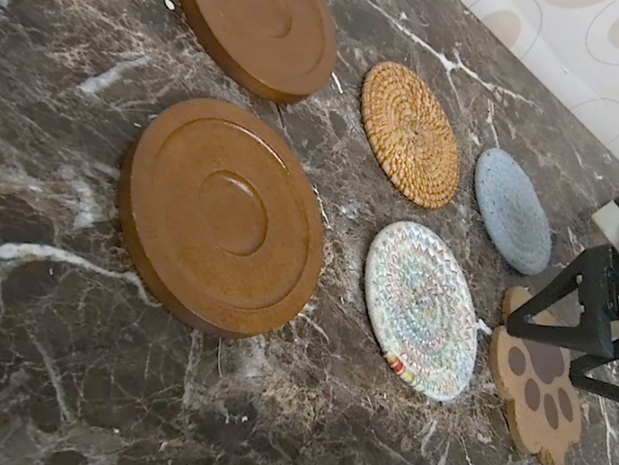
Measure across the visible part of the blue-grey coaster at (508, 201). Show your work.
True span ~ 10.6 cm
Edges: (484, 152), (539, 272)
Span in the image = sqrt((539 - 484)**2 + (272 - 152)**2) = 132 px
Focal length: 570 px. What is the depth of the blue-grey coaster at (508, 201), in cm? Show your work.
Depth = focal length * true span / span in the image = 570 * 10.6 / 132 = 45.8 cm
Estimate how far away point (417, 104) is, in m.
0.432
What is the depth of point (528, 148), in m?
0.566
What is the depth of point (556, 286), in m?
0.400
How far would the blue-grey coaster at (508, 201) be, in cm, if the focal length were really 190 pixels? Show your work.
Depth = focal length * true span / span in the image = 190 * 10.6 / 132 = 15.3 cm
